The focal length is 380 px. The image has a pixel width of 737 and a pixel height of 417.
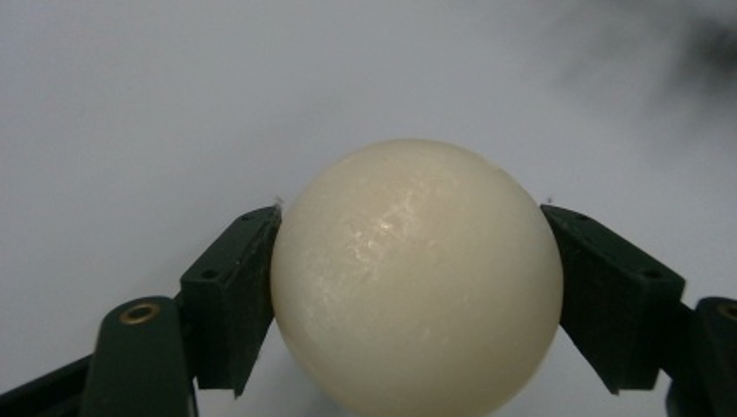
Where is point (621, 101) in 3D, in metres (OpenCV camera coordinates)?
(0.139, -0.059, 0.206)

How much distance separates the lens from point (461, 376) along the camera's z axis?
0.069m

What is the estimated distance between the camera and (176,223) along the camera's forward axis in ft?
0.544

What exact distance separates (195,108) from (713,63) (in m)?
0.299

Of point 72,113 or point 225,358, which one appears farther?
point 72,113

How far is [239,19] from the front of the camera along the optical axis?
23.0 cm

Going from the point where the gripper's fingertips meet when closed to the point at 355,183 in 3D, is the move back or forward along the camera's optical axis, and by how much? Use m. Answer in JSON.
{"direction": "back", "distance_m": 0.032}

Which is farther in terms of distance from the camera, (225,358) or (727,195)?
(727,195)

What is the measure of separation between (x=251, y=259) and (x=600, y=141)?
19.0 centimetres

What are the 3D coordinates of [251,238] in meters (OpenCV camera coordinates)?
(-0.025, 0.006, 0.081)

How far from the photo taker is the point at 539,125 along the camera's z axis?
19.7 centimetres

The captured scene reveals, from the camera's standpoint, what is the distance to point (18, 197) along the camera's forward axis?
0.170m

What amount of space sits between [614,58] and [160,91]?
0.261 meters

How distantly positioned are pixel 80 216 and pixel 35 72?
104 millimetres

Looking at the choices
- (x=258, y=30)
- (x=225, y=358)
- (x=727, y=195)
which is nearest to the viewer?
(x=225, y=358)

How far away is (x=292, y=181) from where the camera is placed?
17.7 cm

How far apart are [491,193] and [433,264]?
0.83 inches

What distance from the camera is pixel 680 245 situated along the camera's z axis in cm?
16.7

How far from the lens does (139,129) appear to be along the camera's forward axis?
189 mm

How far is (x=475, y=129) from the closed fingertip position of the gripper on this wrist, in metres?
0.105

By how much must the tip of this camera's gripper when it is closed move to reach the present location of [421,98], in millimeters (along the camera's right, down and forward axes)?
(19, -67, 90)

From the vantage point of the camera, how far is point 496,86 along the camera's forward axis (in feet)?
0.687

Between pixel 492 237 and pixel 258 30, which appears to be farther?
pixel 258 30

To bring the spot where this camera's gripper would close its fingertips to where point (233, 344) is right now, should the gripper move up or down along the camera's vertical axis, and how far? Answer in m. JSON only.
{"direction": "down", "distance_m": 0.018}

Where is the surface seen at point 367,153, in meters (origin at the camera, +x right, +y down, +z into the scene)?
(0.000, -0.013, 0.087)

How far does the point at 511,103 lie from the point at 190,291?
0.189 m

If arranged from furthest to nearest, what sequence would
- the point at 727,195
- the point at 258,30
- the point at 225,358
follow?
the point at 258,30
the point at 727,195
the point at 225,358
